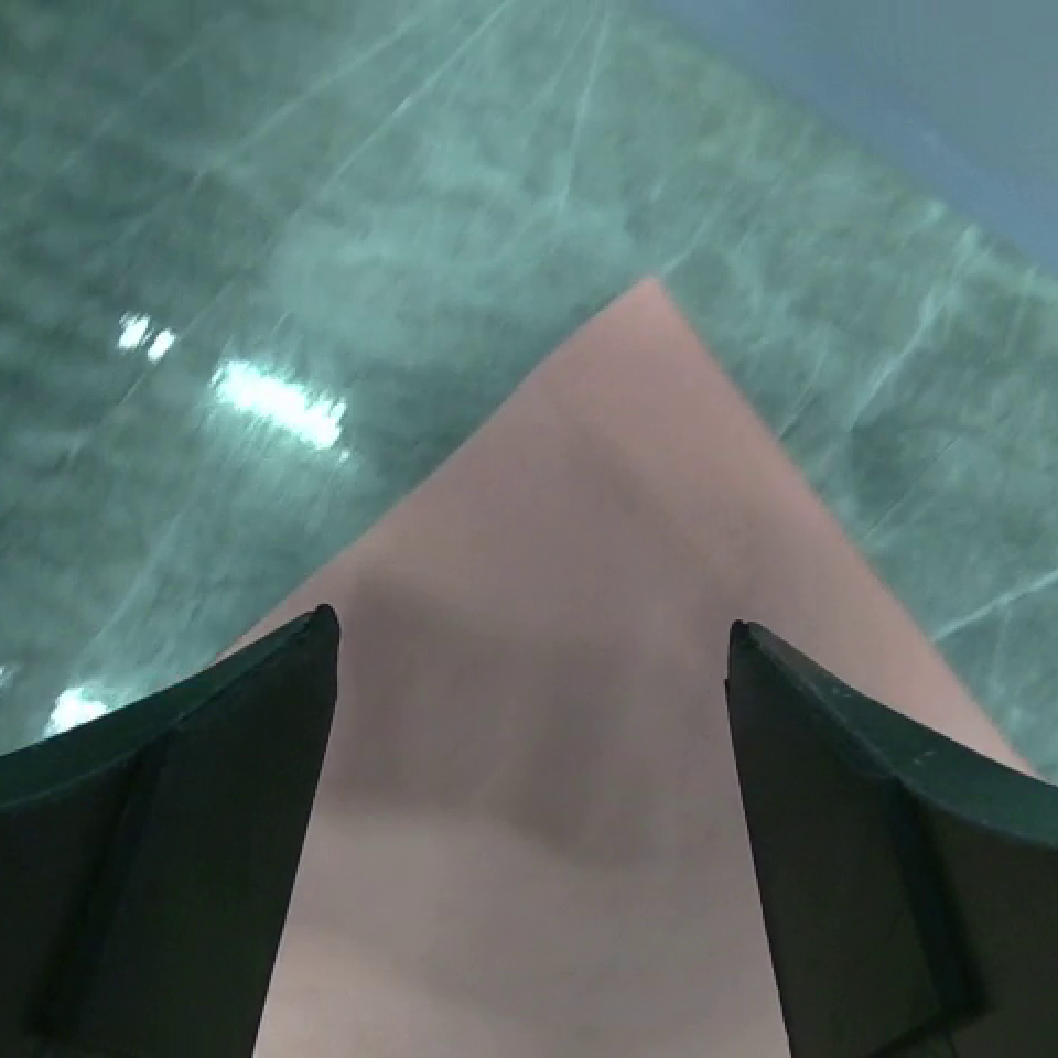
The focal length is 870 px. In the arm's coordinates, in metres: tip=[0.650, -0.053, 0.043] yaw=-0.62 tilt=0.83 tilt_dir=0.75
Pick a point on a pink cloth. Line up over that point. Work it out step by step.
Pink cloth: at (527, 887)
Where the gripper would land: (515, 618)
Offset right in the image ≈ 0.003 m
Offset up in the image ≈ -0.056 m
Image right, in the arm's axes = (cos(yaw), sin(yaw)) = (cos(-0.62), sin(-0.62)) = (0.814, -0.581)
Image up, in the arm's axes = (-sin(yaw), cos(yaw)) = (0.581, 0.814)
Move = offset right × image right + offset up × image up = 0.003 × (0.814, -0.581) + (-0.056) × (0.581, 0.814) = (-0.030, -0.047) m
Target = tip + move = (0.650, -0.053) + (-0.030, -0.047) = (0.620, -0.100) m
Length of the move = √((-0.030)² + (-0.047)²) = 0.056 m
Already lined up (within 0.02 m)? 0.056 ≥ 0.02, so no
